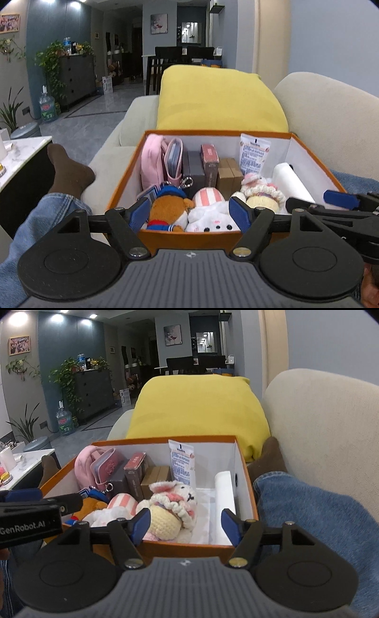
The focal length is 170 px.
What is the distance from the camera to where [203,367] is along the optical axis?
249.1cm

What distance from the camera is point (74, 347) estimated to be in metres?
2.222

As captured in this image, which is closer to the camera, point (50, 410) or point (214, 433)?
point (214, 433)

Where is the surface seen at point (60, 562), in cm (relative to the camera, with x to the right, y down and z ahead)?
(-4.6, 3.4, 4.6)

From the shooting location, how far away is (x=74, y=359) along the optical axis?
7.666ft

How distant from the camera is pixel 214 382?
505 mm

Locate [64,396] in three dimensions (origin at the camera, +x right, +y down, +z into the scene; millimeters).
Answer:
(-2053, -1204, 2281)

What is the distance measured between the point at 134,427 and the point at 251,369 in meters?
1.999

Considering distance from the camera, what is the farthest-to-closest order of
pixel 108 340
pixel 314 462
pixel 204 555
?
pixel 108 340 → pixel 314 462 → pixel 204 555

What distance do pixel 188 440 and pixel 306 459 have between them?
23.4cm

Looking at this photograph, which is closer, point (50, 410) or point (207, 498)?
point (207, 498)

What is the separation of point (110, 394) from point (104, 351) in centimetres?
113.6

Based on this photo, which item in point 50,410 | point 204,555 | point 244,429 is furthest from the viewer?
point 50,410

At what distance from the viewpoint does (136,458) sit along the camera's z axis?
0.310 m

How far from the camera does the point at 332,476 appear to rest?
21.8cm

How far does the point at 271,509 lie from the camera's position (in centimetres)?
21.6

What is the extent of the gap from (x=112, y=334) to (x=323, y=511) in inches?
196.60

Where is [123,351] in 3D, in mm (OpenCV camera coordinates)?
(-1645, -3075, 3676)

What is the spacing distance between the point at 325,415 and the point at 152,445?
337 mm

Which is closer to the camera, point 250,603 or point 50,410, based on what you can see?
point 250,603

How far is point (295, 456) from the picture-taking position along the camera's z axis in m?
0.319

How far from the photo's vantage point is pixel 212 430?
42.1 centimetres

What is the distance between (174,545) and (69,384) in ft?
10.605
